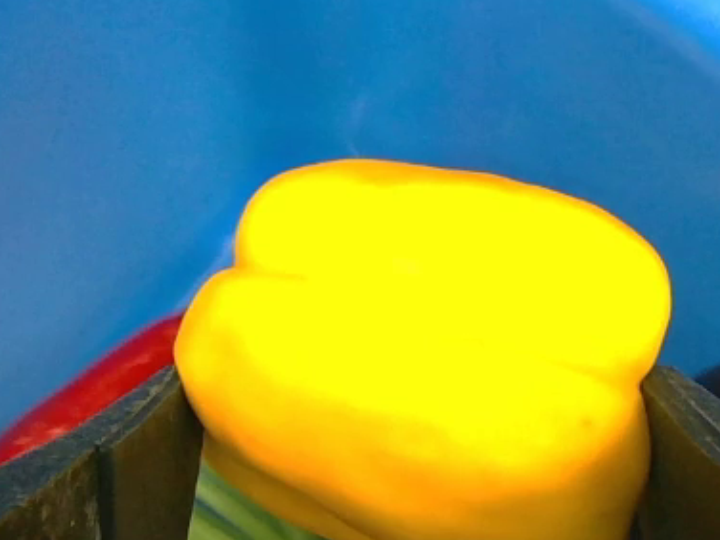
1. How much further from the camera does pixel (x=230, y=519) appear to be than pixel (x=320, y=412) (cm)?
6.5 centimetres
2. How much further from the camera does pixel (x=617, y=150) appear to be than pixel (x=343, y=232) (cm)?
2.6 centimetres
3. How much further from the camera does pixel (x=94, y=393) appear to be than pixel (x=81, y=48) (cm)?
4.3 centimetres
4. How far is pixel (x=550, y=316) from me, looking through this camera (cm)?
12.5 centimetres
